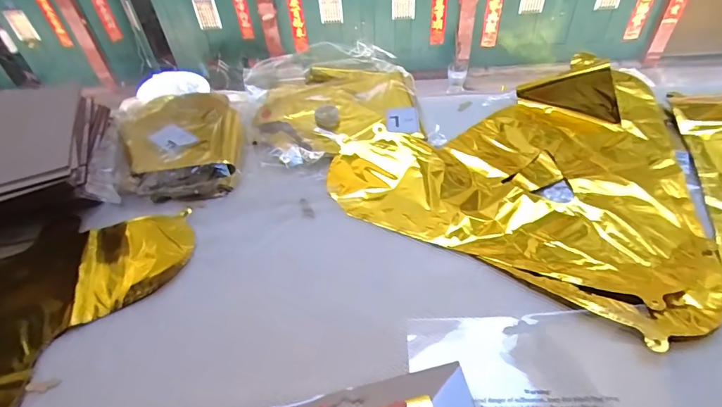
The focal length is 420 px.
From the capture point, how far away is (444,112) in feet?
1.984

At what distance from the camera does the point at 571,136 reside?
50.9 centimetres

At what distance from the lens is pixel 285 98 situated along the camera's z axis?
603 mm

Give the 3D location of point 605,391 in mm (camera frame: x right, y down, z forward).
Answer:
(187, 144, 325)

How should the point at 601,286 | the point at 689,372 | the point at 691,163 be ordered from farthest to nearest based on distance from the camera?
the point at 691,163, the point at 601,286, the point at 689,372

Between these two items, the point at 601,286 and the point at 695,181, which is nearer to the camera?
the point at 601,286

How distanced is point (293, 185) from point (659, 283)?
375 millimetres

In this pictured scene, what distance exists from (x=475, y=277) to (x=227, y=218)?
0.885ft

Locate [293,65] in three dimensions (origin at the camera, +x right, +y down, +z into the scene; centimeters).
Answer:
(-10.1, -20.6, 63.3)

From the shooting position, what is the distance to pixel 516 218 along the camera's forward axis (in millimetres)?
448

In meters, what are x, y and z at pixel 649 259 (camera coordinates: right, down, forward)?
(0.273, 0.053, 0.402)

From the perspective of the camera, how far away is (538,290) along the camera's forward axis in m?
0.390

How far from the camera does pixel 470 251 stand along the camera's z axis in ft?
1.415

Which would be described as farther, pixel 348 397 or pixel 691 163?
pixel 691 163

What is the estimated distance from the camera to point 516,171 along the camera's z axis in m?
0.496

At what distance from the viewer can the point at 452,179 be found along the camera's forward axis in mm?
490

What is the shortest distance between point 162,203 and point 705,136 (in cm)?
64.3

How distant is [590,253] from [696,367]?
0.404 ft

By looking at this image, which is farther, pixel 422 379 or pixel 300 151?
pixel 300 151

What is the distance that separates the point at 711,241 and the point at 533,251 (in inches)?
6.72

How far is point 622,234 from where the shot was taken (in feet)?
1.390

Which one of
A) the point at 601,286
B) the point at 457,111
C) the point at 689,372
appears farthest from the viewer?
the point at 457,111

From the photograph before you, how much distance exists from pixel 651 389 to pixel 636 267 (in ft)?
0.379
